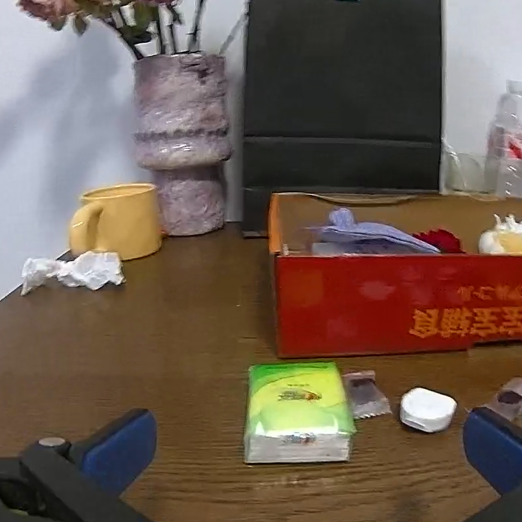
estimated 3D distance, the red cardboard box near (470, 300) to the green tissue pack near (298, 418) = 0.148 meters.
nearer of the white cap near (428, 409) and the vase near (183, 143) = The white cap.
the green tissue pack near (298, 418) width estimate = 0.051 meters.
